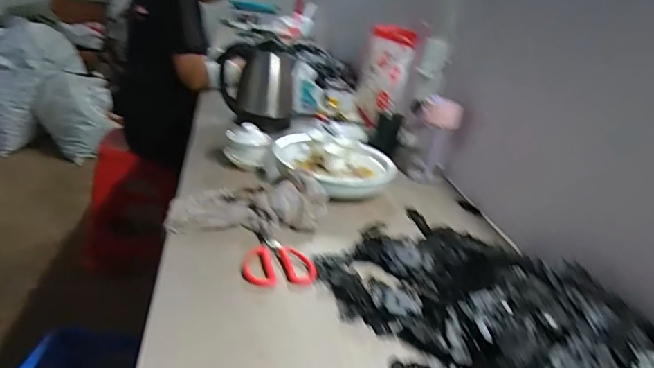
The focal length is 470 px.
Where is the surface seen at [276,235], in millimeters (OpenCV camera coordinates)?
(-83, 84, 757)

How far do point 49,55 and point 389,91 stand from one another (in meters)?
1.727

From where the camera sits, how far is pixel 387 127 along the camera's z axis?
1.185m

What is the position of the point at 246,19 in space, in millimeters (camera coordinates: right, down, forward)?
(-431, -879, 2496)

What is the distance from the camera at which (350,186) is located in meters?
0.863

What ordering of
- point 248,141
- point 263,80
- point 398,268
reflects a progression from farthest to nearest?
point 263,80, point 248,141, point 398,268

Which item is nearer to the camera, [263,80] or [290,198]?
[290,198]

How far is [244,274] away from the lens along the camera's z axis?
2.068ft

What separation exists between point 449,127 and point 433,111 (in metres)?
0.052

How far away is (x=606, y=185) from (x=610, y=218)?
7.7 cm

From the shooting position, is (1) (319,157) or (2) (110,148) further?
(2) (110,148)

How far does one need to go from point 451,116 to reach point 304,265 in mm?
523

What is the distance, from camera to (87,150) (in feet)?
7.116

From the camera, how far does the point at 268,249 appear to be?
69.2 centimetres

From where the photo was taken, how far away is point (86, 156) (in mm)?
2184

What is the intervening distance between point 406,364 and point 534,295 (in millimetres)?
173

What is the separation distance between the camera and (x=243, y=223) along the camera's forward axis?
29.18 inches

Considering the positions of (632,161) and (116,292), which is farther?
(116,292)

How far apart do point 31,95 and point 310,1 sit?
1.560m

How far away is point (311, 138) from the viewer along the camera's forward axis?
0.998 m

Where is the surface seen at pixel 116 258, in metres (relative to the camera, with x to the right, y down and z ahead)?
(-0.725, 0.257, 1.569)

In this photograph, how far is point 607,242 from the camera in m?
1.092

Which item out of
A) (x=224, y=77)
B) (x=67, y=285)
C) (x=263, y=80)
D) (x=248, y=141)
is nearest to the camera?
(x=248, y=141)
